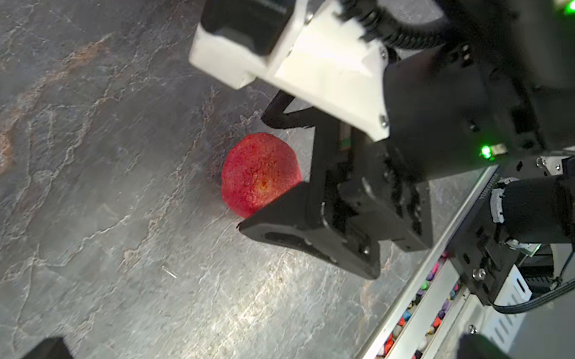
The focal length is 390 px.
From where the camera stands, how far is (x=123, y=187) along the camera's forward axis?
25.3cm

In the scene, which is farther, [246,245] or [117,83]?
[246,245]

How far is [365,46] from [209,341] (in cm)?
20.8

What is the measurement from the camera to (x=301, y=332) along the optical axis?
310 mm

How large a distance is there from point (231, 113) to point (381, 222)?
16.3 centimetres

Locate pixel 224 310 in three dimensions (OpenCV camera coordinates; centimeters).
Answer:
(-4.5, 8.5, 28.0)

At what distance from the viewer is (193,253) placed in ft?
0.896

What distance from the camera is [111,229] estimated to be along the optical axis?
24.7 cm

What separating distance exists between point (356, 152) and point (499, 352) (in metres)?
0.092

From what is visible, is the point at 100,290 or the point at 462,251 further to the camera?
the point at 462,251

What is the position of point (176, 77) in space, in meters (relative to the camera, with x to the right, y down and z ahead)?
(-0.084, -0.072, 0.281)

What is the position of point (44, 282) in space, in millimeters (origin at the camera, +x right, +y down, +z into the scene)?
(-145, 56, 225)

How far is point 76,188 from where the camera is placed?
239 mm

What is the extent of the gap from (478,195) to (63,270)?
401mm

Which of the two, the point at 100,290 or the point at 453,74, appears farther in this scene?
the point at 100,290

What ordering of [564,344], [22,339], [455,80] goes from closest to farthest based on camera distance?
[455,80] → [22,339] → [564,344]

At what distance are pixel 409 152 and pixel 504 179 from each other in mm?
328

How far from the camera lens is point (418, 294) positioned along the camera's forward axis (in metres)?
0.386

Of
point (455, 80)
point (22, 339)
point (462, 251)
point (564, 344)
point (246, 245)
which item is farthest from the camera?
point (564, 344)

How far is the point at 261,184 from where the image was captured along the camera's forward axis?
0.826 ft

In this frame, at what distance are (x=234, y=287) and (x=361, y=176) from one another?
16.0cm

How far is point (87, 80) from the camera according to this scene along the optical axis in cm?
24.8

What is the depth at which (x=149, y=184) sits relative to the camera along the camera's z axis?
0.262 metres
